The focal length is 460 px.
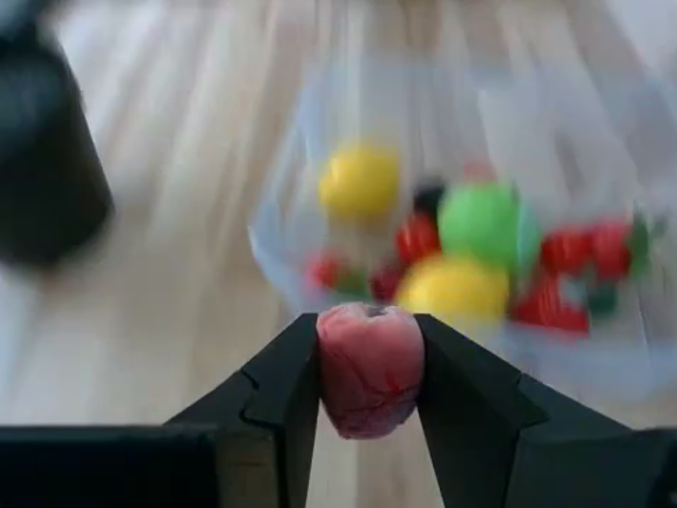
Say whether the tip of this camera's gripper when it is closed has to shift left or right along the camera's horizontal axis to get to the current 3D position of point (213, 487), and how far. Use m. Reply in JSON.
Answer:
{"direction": "left", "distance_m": 0.018}

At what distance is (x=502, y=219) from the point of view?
21.9 centimetres

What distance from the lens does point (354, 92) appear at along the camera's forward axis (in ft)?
1.143

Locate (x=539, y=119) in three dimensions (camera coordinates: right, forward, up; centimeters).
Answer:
(14.0, 32.1, 9.4)

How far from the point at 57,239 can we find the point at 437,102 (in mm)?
266

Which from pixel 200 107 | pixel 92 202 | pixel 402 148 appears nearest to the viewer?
pixel 92 202

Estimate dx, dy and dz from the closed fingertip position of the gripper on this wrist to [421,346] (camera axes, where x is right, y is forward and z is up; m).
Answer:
(0.008, -0.017, 0.001)

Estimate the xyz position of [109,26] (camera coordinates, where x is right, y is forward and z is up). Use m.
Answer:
(-0.216, 0.426, 0.215)

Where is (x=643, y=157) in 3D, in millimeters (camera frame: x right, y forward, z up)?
(196, 295, 62)

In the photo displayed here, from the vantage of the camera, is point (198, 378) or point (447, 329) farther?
point (198, 378)

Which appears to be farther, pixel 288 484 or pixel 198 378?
pixel 198 378

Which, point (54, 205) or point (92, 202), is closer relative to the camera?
point (54, 205)

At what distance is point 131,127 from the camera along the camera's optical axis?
13.39 inches

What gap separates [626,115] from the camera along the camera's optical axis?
0.318 meters

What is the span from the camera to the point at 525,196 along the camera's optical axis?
0.920ft

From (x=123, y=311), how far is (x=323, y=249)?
0.117 metres

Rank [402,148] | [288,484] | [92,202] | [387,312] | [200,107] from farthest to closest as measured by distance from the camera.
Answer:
[200,107] > [402,148] > [92,202] > [387,312] > [288,484]

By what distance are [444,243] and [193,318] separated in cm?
13.8

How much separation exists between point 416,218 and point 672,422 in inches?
5.98

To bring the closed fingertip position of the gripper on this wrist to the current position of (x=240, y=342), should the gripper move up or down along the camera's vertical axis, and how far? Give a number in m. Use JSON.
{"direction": "down", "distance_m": 0.026}

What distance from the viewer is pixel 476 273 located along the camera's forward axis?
208 millimetres

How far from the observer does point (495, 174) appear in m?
0.292

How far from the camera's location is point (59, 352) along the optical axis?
9.34 inches

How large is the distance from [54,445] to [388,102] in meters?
0.336

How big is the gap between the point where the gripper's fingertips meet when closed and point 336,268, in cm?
12.1

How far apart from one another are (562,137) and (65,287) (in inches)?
12.89

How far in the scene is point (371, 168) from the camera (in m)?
0.252
